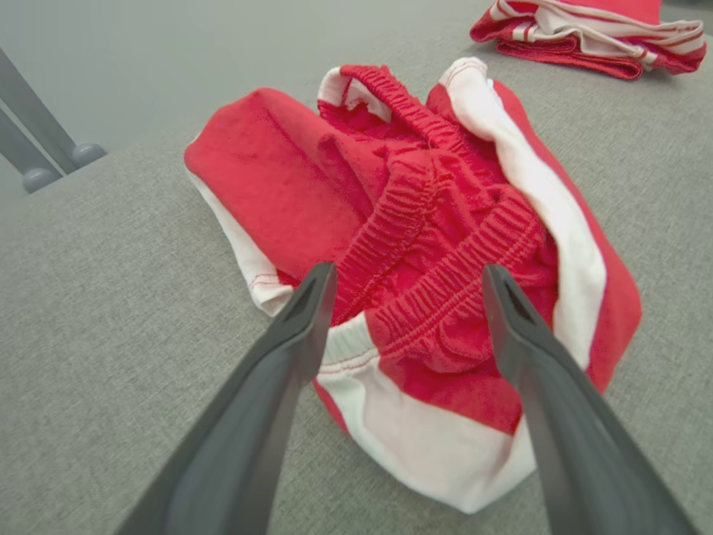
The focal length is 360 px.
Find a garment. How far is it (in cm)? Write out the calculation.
Location: (604, 36)
Edges: (474, 39), (703, 39)
Span in pixels = 703 - 474 = 229 px
Actual span ≈ 17.5 cm
Distance from the camera = focal length * actual span / span in pixels = 360 * 17.5 / 229 = 27.5 cm
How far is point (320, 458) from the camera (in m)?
0.129
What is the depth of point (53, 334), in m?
0.163
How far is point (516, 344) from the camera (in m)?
0.078
